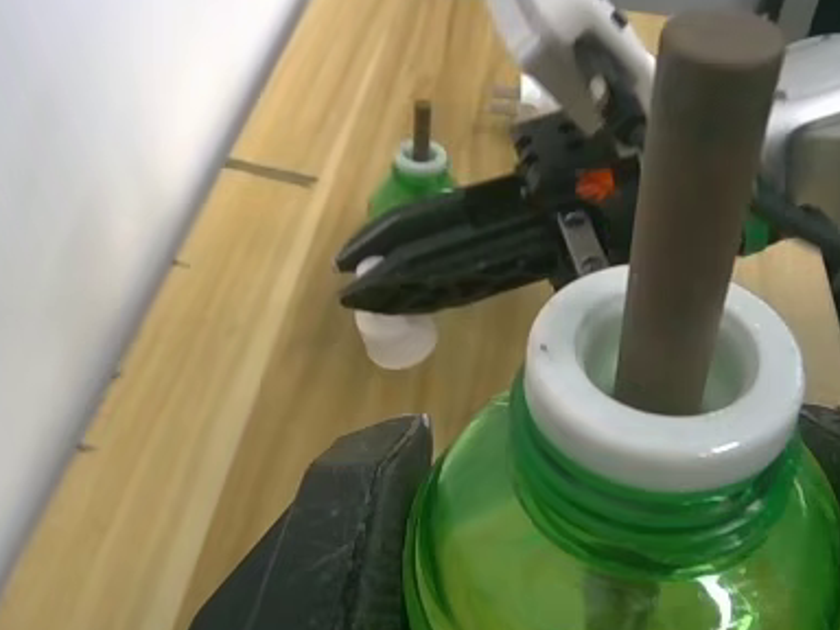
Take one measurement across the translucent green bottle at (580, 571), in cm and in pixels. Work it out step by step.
True size ≈ 3.9 cm
Edge pixels: (410, 607), (838, 518)
Apparent size = √((838 - 410)² + (607 - 518)²) = 437 px
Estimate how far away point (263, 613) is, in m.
0.064
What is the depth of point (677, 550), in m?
0.068
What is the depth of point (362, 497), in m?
0.075
